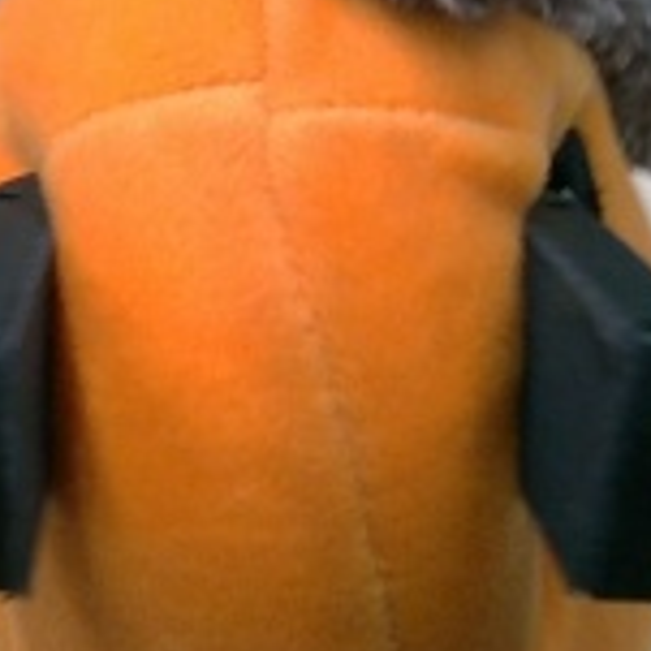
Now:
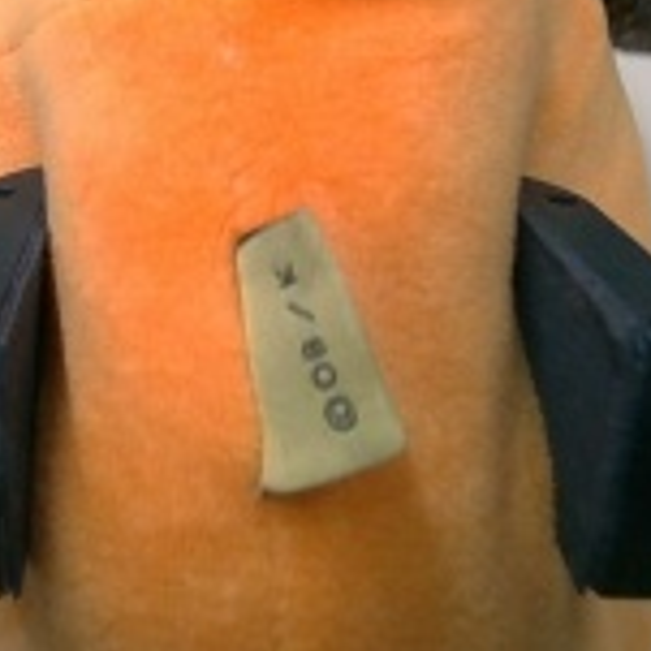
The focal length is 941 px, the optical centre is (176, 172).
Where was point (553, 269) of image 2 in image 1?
on the gripper
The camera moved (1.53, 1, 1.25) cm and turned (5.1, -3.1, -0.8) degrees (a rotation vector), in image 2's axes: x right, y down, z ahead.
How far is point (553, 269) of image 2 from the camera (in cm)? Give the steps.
Same point in image 1: it moves with the camera, so can't triangulate
Depth ≈ 8.0 cm
